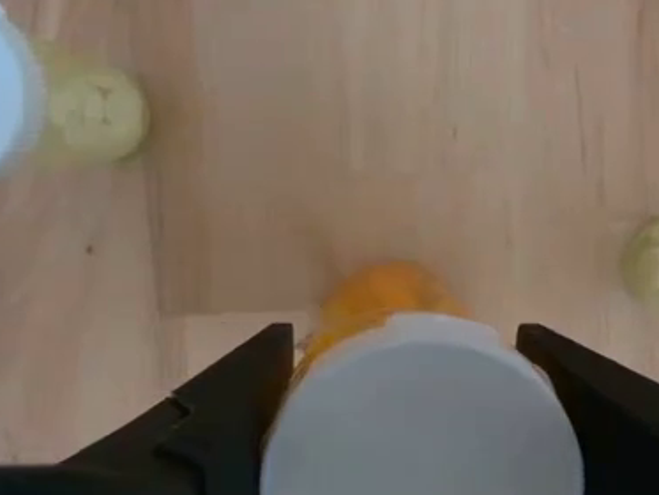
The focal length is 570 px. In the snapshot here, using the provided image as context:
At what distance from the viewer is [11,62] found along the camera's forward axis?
0.230ft

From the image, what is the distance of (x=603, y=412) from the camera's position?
73mm

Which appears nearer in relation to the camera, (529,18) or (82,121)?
(82,121)

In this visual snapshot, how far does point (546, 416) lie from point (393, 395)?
2.0 cm

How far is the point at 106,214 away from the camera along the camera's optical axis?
13.8 centimetres

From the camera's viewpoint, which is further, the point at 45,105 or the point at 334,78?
the point at 334,78

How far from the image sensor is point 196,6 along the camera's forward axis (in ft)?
0.429

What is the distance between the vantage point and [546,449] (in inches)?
2.78

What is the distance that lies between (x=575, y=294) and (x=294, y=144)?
3.12 inches

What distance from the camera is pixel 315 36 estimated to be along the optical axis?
0.435 ft

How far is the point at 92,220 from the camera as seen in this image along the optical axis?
138mm

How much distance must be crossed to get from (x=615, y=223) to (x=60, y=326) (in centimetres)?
13.9

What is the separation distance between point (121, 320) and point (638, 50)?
0.462 feet

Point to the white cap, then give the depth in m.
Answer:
(414, 430), 0.071 m

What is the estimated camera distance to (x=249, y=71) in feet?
0.434

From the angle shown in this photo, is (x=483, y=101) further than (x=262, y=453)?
Yes

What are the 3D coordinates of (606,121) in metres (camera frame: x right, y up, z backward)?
(0.067, 0.031, -0.135)

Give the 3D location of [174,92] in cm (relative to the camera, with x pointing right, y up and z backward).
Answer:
(-3.6, 3.6, -13.4)
